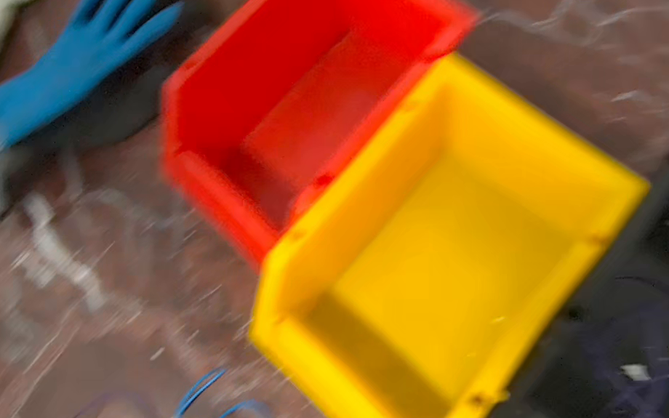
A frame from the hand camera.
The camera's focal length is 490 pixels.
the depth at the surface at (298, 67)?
The z-distance from the camera to the surface at (298, 67) is 37 centimetres.

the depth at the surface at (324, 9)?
The z-distance from the camera to the surface at (324, 9) is 35 centimetres.

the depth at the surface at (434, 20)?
The z-distance from the camera to the surface at (434, 20) is 29 centimetres.

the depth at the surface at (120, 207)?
The z-distance from the camera to the surface at (120, 207) is 37 centimetres.

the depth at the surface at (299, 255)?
The z-distance from the camera to the surface at (299, 255) is 25 centimetres.

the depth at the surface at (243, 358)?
The z-distance from the camera to the surface at (243, 358) is 32 centimetres.

